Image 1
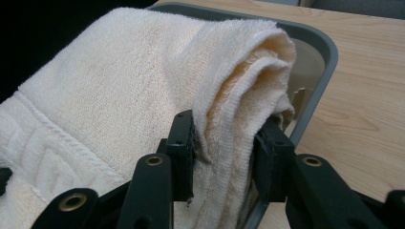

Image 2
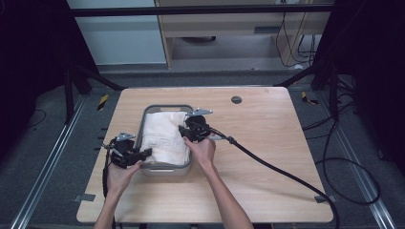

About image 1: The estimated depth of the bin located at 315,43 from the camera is 6 inches.
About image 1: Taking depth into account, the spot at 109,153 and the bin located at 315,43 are 6 inches apart.
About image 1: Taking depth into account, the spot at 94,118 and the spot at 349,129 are 8 inches apart.
